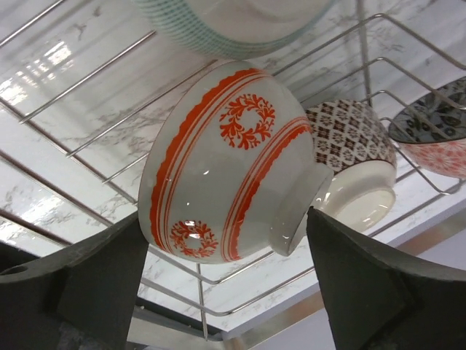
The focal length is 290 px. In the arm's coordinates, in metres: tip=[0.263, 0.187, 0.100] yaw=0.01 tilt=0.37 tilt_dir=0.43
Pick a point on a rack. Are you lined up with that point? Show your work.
Rack: at (26, 119)
Going straight down, the gripper lands at: (228, 215)
Error right in the picture: about -0.097 m
Error up in the picture: about 0.028 m
Picture right, in the arm's axes = (cos(yaw), sin(yaw)) = (cos(0.01), sin(0.01)) = (1.000, 0.010)
Picture up, in the arm's axes = (-sin(yaw), cos(yaw)) = (-0.010, 1.000)
Move = error right * picture right + error up * picture up = -0.097 * (1.000, 0.010) + 0.028 * (-0.010, 1.000) = (-0.097, 0.027) m
Target = tip + move = (0.263, 0.187) + (-0.097, 0.027) = (0.166, 0.214) m
Distance to move = sqrt((-0.097)^2 + 0.027^2) = 0.101 m
Lined up (within 0.02 m)? 0.101 >= 0.02, so no
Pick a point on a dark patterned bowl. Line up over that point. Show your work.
Dark patterned bowl: at (419, 136)
Going straight down, the gripper lands at: (228, 215)
Error right in the picture: about 0.187 m
Error up in the picture: about -0.020 m, ignoring height (the point only appears above the landing spot because of the viewpoint)
Picture right, in the arm's axes = (cos(yaw), sin(yaw)) = (cos(0.01), sin(0.01)) = (1.000, 0.010)
Picture up, in the arm's axes = (-sin(yaw), cos(yaw)) = (-0.010, 1.000)
Move = error right * picture right + error up * picture up = 0.187 * (1.000, 0.010) + (-0.020) * (-0.010, 1.000) = (0.187, -0.018) m
Target = tip + move = (0.263, 0.187) + (0.187, -0.018) = (0.450, 0.169) m
Distance to move = sqrt(0.187^2 + (-0.018)^2) = 0.188 m
Lined up before moving (within 0.02 m)? 0.188 >= 0.02, so no
